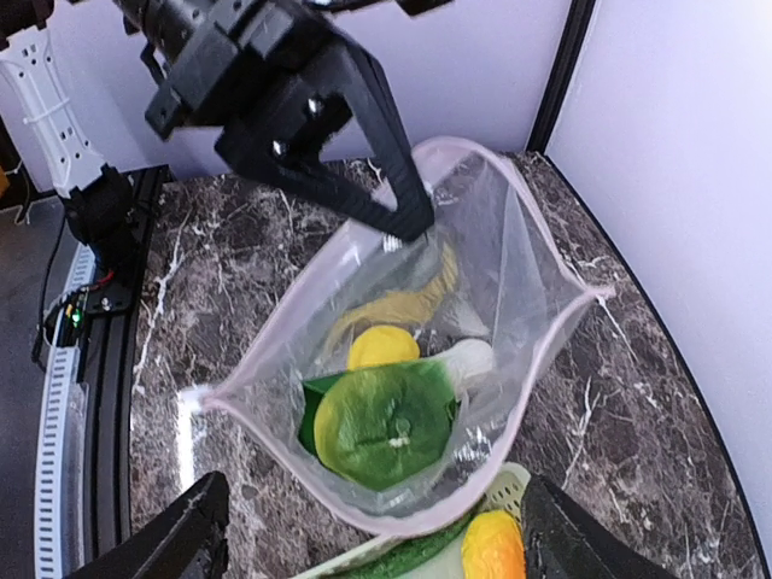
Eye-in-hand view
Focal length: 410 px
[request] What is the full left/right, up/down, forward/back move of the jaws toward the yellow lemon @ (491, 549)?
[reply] For the jaws to reach the yellow lemon @ (491, 549), they need to travel 3.8 in right, 9.2 in down and 4.2 in forward.
